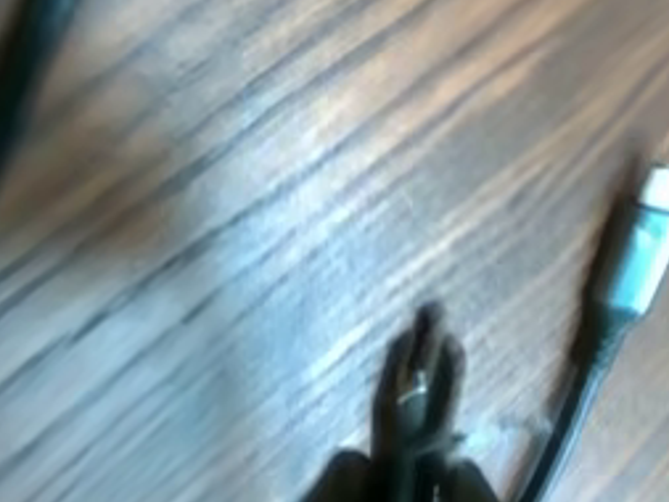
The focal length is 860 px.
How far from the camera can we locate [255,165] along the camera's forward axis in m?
0.112

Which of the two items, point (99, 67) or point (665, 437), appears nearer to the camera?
point (99, 67)

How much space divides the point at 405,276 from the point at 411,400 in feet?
0.079

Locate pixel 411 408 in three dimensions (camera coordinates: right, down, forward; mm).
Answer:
(13, 26, 147)

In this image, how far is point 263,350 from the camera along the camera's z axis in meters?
0.128

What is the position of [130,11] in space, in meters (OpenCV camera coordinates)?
(-0.022, -0.026, 0.095)

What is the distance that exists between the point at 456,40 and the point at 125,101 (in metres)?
0.047

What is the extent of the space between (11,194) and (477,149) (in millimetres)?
66

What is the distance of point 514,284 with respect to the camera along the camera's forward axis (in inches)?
5.88

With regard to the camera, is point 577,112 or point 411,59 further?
point 577,112

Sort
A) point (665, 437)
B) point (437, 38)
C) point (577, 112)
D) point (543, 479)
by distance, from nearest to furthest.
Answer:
point (437, 38) → point (577, 112) → point (543, 479) → point (665, 437)

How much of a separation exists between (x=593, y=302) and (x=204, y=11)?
0.318 ft

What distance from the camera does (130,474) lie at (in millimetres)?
126

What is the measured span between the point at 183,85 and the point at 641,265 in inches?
3.69

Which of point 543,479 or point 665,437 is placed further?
point 665,437

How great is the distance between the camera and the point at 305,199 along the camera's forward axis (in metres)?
0.119

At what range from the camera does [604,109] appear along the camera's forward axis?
5.52 inches

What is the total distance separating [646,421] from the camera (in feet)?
0.645

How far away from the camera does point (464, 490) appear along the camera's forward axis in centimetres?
8.2

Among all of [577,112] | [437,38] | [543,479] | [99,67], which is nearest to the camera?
[99,67]

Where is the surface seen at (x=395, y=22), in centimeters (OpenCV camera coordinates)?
(0.8, -3.0, 11.2)

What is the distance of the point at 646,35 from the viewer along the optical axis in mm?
137

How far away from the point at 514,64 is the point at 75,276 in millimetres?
68
